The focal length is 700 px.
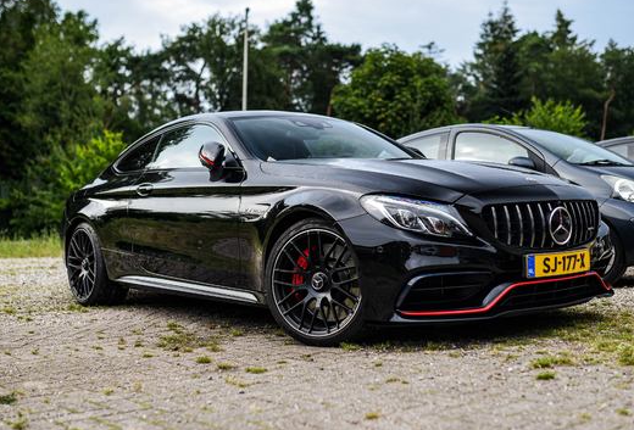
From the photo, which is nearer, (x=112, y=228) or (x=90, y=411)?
(x=90, y=411)

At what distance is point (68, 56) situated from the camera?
157ft

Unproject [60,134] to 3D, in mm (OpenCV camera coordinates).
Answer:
(-16484, -5177, 45308)

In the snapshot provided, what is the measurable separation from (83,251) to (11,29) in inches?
1947

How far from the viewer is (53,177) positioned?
4079 cm

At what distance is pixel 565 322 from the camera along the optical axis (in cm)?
459

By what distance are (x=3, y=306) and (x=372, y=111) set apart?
38.2 meters

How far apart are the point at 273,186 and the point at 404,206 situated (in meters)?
0.98

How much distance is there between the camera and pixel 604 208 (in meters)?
6.41

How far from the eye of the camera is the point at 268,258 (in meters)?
4.37

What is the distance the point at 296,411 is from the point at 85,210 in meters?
4.20

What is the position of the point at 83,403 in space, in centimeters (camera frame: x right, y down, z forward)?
(-103, 83, 311)

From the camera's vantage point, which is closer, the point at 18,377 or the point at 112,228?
the point at 18,377

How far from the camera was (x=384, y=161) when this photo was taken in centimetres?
460

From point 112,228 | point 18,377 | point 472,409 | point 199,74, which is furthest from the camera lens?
point 199,74

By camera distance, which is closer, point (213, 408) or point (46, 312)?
point (213, 408)

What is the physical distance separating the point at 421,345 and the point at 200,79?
2112 inches

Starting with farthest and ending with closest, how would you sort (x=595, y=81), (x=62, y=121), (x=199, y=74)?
(x=595, y=81), (x=199, y=74), (x=62, y=121)

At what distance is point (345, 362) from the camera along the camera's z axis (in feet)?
12.0

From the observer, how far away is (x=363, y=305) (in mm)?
3873

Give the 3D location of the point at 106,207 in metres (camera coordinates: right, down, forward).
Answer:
(-1.82, -0.06, 6.10)

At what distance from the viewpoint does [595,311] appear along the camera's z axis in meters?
5.04

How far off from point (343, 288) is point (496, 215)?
38.3 inches
